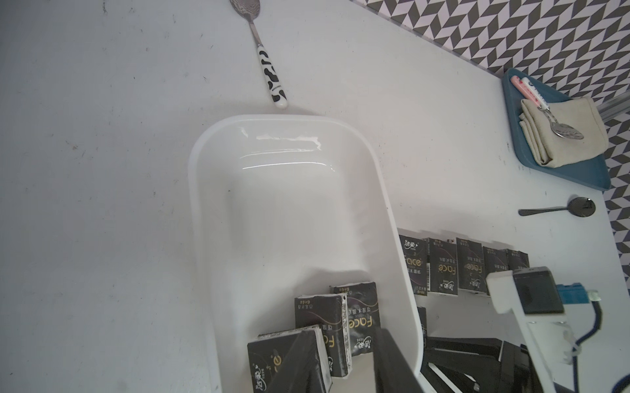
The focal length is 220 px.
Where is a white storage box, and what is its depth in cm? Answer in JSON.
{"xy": [294, 224], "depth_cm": 24.4}
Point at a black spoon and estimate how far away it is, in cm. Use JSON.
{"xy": [580, 206], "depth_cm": 45.5}
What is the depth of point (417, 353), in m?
0.195
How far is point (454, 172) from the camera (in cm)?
36.4
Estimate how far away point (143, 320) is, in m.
0.184
